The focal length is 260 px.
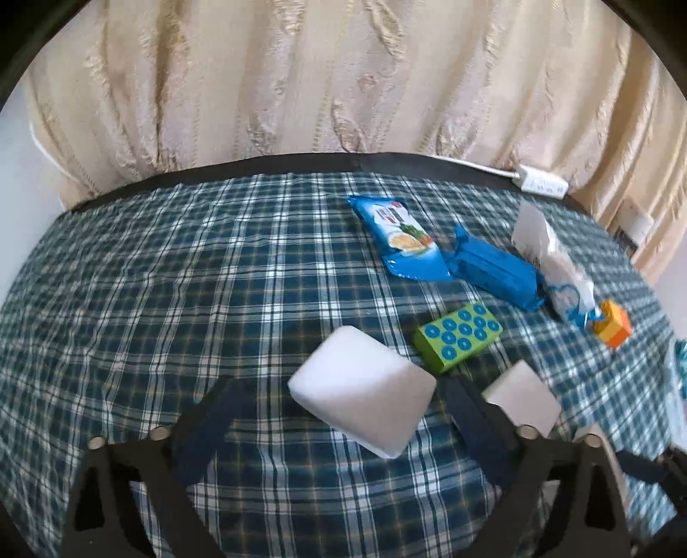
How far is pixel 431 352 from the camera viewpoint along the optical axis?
0.149 meters

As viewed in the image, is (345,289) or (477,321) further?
(345,289)

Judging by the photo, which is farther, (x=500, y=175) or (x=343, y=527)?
(x=500, y=175)

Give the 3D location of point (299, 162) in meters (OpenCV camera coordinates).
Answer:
(-0.064, -0.194, 0.329)

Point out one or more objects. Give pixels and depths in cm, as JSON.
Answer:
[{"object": "green block", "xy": [457, 335], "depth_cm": 15.4}, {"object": "white sponge", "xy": [363, 396], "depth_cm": 11.2}, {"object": "plaid tabletop", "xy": [171, 279], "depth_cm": 18.1}]

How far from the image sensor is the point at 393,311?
0.180m

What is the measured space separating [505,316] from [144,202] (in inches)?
16.69

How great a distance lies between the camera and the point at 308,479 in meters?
0.107

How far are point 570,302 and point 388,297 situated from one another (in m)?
0.161

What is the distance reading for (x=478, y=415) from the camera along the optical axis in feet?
0.253

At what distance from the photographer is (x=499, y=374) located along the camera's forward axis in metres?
0.152

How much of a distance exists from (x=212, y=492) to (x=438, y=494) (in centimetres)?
11.5

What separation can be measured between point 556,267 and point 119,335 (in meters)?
0.364

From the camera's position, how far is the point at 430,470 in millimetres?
113

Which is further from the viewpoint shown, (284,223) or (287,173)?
(287,173)

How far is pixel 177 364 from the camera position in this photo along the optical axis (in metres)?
0.138

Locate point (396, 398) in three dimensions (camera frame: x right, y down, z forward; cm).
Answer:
(2.3, 4.3, 11.2)

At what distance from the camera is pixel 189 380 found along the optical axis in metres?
0.133
